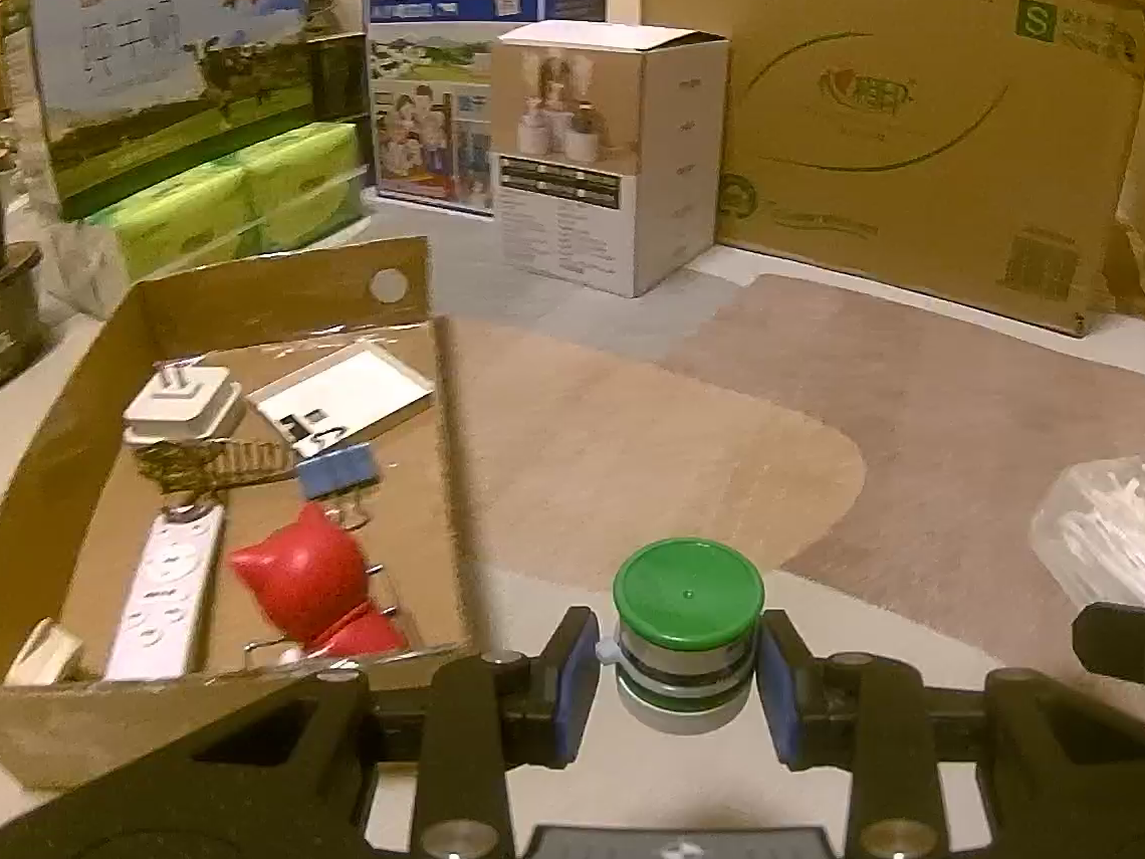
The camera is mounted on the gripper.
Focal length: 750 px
Prompt: Would a person facing the camera need to reach to their left to get the brown cardboard box at pixel (x=931, y=117)? Return JSON.
Response: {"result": "yes"}

Prompt: To tow the brown cardboard box at pixel (x=931, y=117) closer to the centre of the photo, which side of it should the rope be tied to, right or left? Return JSON.
Response: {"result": "left"}

